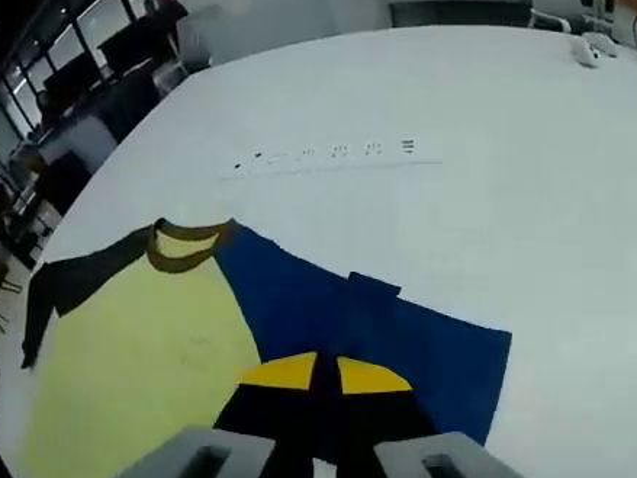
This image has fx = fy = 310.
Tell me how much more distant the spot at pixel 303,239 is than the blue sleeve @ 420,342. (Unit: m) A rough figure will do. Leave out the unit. 0.10
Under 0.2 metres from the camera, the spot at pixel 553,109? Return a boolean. False
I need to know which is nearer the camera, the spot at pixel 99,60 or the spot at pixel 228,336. spot at pixel 228,336
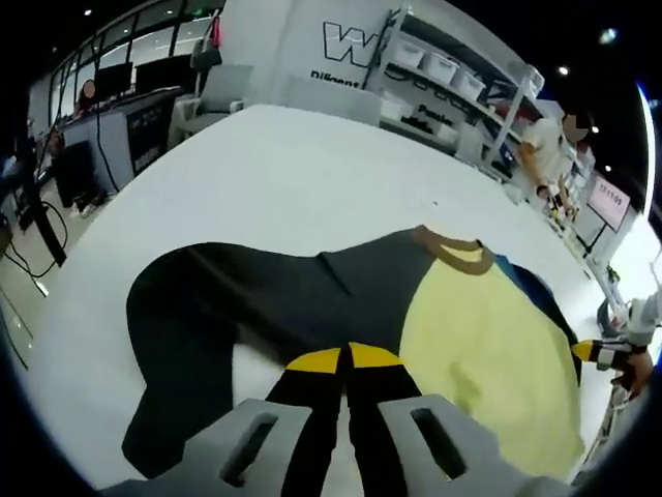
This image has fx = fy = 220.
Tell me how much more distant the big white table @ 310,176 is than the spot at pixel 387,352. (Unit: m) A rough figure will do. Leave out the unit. 0.21
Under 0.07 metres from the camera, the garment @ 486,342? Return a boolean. False
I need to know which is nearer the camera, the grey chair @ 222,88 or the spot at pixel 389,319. spot at pixel 389,319
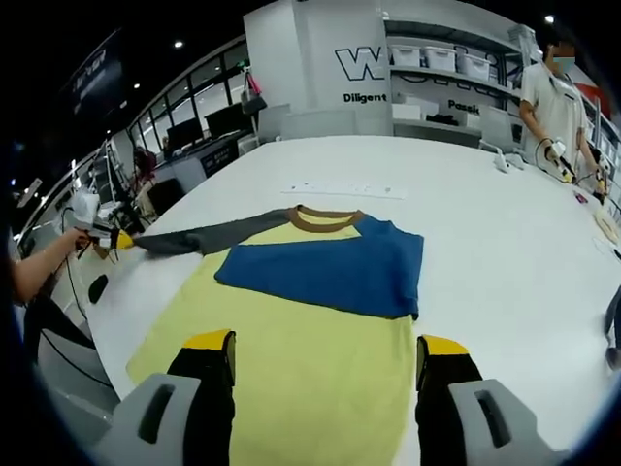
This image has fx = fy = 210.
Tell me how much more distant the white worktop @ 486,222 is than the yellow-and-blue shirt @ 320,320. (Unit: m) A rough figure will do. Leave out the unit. 0.08
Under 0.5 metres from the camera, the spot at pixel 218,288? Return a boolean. True
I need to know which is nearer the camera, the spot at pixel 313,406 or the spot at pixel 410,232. spot at pixel 313,406
